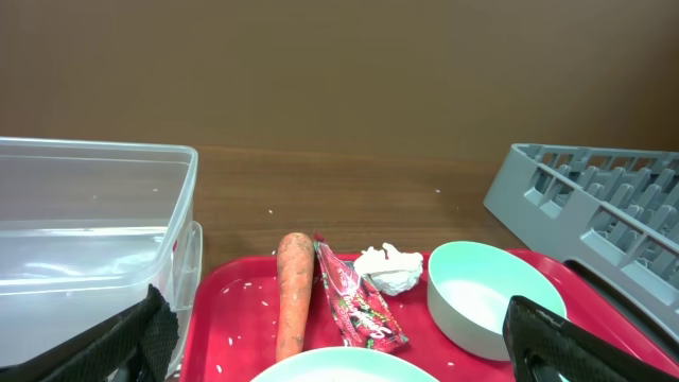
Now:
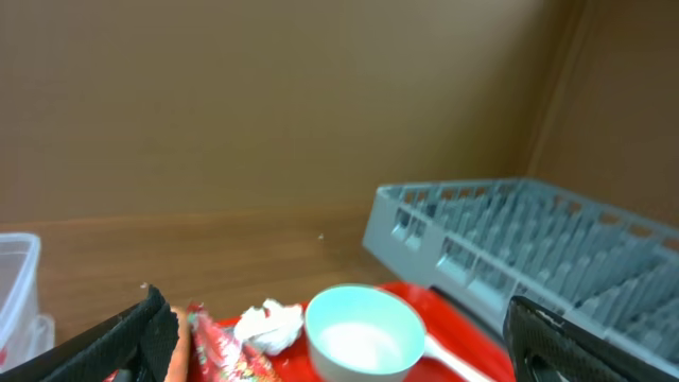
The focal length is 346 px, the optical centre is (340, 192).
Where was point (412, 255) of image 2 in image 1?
[548, 222]
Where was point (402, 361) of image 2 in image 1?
hidden
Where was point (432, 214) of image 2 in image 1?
[576, 182]
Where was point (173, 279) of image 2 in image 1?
[296, 210]
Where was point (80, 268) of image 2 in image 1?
[220, 188]
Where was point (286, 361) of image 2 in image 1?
[403, 304]
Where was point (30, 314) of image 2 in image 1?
[189, 218]
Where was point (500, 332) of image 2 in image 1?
[663, 328]
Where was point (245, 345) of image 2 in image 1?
[364, 280]
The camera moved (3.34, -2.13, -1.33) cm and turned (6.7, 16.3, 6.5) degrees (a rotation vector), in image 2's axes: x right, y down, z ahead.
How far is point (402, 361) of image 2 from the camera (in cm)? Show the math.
In image 1: hidden, so can't triangulate
Depth: about 34.7 cm
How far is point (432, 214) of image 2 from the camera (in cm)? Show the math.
In image 1: (576, 182)
Lens distortion: small
With the camera's turn undone = (576, 182) rotated by (-6.7, -16.3, -6.5) degrees = (452, 203)
Parallax in x = 452 - 432 = 20 px
Pixels from centre = 452 - 340 = 112 px
Depth = (focal length * move right - pixels from centre * move ahead) / parallax = (346 * 3.34 - 112 * (-1.33)) / 20 = (1155.64 - (-148.96)) / 20 = 1304.6 / 20 = 65.2 cm
